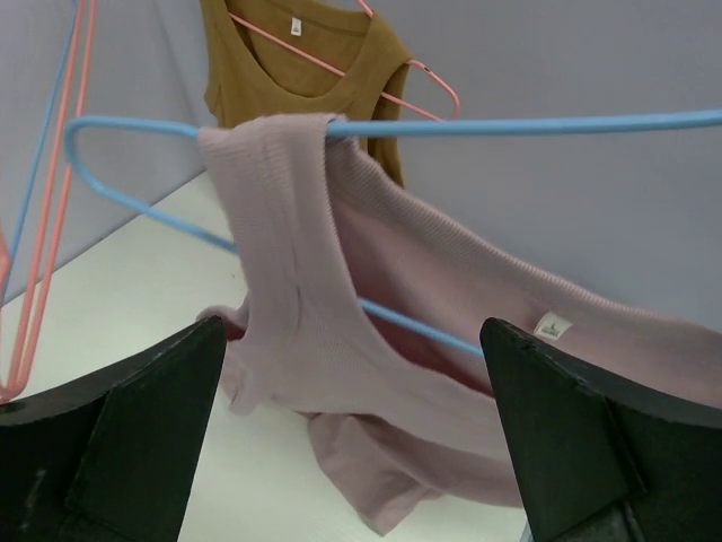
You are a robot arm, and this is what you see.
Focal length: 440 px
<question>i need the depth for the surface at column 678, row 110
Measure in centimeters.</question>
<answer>46.7</answer>
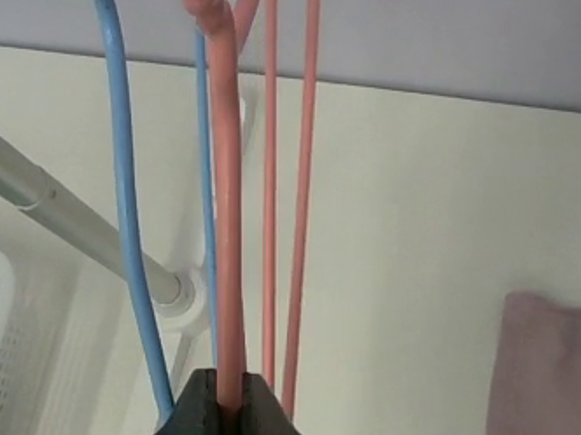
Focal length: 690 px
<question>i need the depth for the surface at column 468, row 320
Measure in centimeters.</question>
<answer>51.6</answer>
